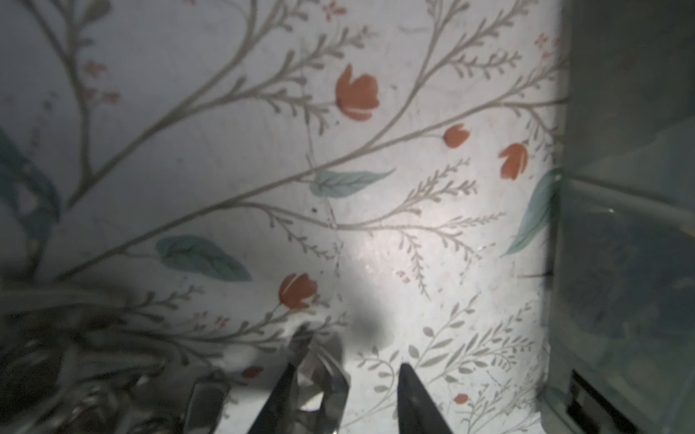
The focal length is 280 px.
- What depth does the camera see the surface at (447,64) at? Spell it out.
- Seven centimetres.
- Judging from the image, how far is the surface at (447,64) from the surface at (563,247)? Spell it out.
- Eight centimetres.
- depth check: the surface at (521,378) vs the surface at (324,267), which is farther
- The surface at (521,378).
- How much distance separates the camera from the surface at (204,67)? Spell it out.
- Six centimetres.
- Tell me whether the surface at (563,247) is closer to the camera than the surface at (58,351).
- No.
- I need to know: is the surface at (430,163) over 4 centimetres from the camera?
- Yes.
